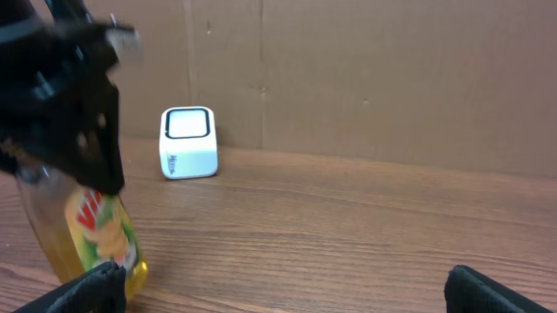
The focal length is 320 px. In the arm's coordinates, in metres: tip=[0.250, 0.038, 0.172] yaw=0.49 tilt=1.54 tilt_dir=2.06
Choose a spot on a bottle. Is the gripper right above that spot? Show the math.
Bottle: at (81, 222)
Where the gripper would land: below the picture
Offset right in the picture ≈ -0.143 m
Offset up in the picture ≈ 0.104 m
Picture right, in the arm's axes = (cos(yaw), sin(yaw)) = (cos(0.49), sin(0.49)) = (0.882, 0.471)
Picture up, in the arm's axes = (-sin(yaw), cos(yaw)) = (-0.471, 0.882)
Move = offset right × picture right + offset up × picture up = -0.143 × (0.882, 0.471) + 0.104 × (-0.471, 0.882) = (-0.175, 0.024) m
Target = tip + move = (0.250, 0.038) + (-0.175, 0.024) = (0.075, 0.062) m
Distance to move = √((-0.175)² + 0.024²) = 0.177 m
Lined up (within 0.02 m)? 0.177 ≥ 0.02, so no
